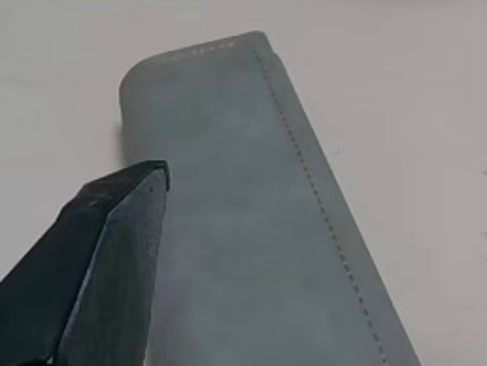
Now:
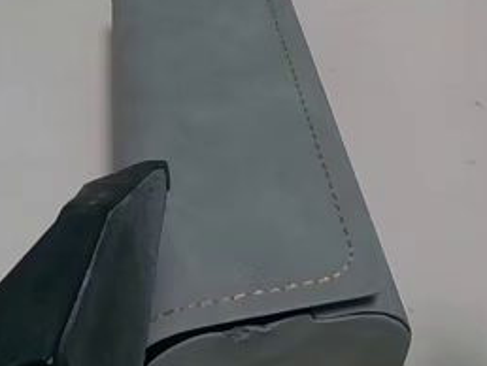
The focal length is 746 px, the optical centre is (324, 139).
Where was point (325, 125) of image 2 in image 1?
[343, 223]
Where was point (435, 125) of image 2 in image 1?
[445, 200]
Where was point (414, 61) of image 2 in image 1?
[418, 134]
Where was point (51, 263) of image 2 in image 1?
on the gripper
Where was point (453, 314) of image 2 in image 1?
out of view
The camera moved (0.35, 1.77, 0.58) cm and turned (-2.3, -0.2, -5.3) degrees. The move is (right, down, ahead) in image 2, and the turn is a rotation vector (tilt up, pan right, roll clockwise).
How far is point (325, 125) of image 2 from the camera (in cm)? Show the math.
In image 1: (343, 223)
Lens distortion: small
Without the rotation = (343, 223) rotated by (2.3, 0.2, 5.3) degrees = (339, 194)
Disparity in y = 194 − 125 = 69 px
Pixels from centre = 194 − 139 = 55 px
Depth = (focal length × move down − pixels from centre × move ahead) / disparity = (746 × 1.77 − 55 × 0.58) / 69 = (1320.42 − 31.9) / 69 = 1288.52 / 69 = 18.7 cm
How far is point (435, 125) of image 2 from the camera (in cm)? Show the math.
In image 1: (445, 200)
Lens distortion: small
Without the rotation = (445, 200) rotated by (2.3, 0.2, 5.3) degrees = (443, 181)
Disparity in y = 181 − 125 = 56 px
Pixels from centre = 181 − 139 = 42 px
Depth = (focal length × move down − pixels from centre × move ahead) / disparity = (746 × 1.77 − 42 × 0.58) / 56 = (1320.42 − 24.36) / 56 = 1296.06 / 56 = 23.1 cm
